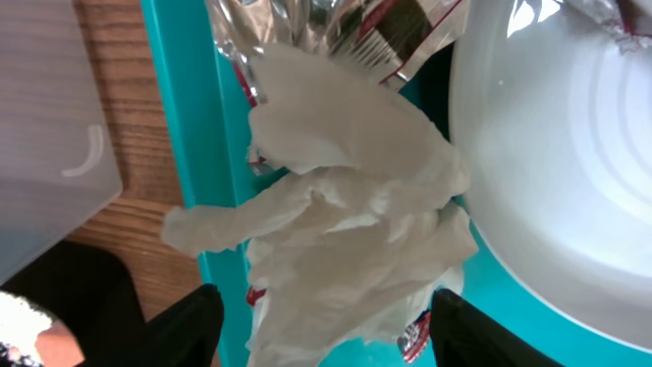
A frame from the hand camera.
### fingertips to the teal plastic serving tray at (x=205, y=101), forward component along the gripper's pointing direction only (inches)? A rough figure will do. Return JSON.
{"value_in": 2}

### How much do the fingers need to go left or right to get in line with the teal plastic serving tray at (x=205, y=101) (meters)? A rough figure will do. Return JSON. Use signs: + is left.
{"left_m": 0.05}

